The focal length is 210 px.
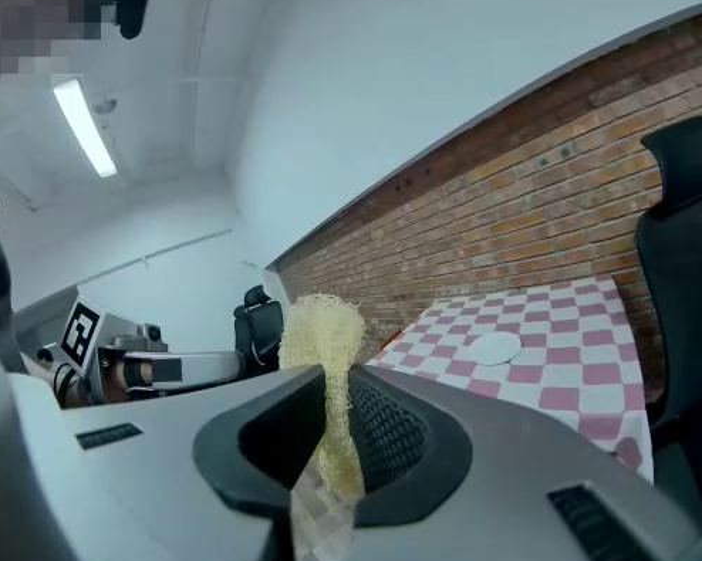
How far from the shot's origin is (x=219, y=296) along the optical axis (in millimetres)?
2522

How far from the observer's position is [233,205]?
108.14 inches

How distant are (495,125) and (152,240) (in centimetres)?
341.6

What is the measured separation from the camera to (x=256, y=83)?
1259 mm

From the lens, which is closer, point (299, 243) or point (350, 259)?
point (350, 259)

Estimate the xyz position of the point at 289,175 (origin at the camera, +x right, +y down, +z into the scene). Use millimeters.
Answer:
(-466, -796, 1469)

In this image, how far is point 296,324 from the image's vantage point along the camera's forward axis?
4.70 inches

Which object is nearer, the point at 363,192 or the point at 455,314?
the point at 455,314

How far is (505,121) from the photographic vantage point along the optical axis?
1.856 feet

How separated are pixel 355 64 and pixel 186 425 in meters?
1.220

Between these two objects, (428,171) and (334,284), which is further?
(334,284)

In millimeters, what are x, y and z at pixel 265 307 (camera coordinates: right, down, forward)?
(-810, 266, 1943)

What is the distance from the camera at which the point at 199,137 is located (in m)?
1.823

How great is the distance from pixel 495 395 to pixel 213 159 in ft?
11.587

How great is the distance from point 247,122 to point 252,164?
418 mm

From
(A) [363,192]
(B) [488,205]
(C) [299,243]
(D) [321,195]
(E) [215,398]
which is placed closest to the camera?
(E) [215,398]

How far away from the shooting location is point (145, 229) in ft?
6.663

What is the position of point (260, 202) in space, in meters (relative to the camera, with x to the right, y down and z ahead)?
(-0.958, -0.823, 2.067)

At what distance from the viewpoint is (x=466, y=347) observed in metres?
0.641

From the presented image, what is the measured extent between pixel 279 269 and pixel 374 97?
2.442 meters

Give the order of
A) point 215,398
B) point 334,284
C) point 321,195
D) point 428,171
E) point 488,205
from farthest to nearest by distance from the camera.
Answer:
point 334,284, point 321,195, point 428,171, point 488,205, point 215,398

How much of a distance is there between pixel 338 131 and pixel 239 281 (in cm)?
240.9

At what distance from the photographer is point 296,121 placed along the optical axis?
1151 mm
